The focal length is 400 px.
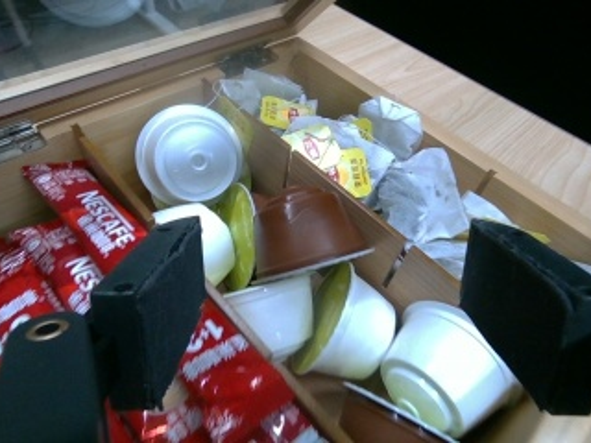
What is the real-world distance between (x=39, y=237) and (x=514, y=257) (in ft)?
0.538

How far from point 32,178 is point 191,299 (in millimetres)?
131

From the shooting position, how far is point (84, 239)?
0.144 metres

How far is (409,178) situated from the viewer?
0.656 feet

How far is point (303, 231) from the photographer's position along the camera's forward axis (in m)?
0.152

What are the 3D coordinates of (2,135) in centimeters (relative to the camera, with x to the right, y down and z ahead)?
(-12.3, -3.6, 16.6)

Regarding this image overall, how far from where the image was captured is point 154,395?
0.203ft

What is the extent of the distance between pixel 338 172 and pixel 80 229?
0.394ft

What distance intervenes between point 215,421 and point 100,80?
15.5 centimetres

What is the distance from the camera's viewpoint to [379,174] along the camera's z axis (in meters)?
0.206

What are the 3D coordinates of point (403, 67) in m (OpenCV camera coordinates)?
(0.106, -0.152, 0.394)

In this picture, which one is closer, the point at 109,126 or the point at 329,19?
the point at 109,126

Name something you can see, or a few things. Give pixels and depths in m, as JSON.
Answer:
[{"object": "coffee capsules", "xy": [346, 323], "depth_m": 0.155}, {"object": "tea bags", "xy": [364, 157], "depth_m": 0.208}, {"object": "red Nescafe sachets", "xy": [76, 229], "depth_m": 0.148}]

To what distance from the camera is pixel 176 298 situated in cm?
7.4

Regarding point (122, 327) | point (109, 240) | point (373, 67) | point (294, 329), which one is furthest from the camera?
point (373, 67)

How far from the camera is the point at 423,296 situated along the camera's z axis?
16.5 cm

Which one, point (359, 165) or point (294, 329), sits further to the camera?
point (359, 165)

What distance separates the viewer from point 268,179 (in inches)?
8.19
